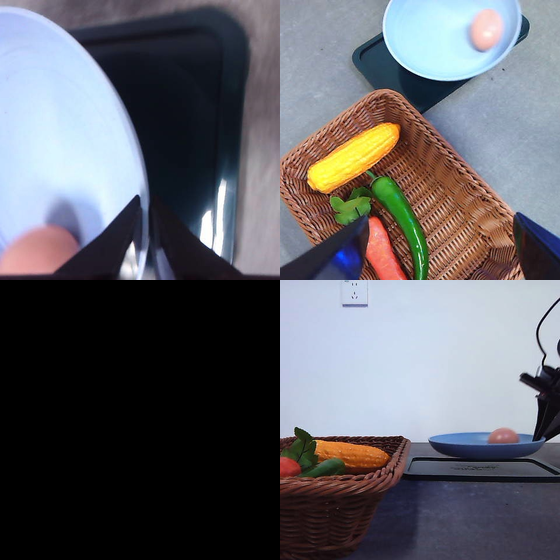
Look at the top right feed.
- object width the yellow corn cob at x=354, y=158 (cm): 5
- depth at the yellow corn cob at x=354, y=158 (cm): 37
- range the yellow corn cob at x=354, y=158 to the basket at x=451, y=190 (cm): 13
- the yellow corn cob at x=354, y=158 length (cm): 14
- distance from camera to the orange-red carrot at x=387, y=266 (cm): 34
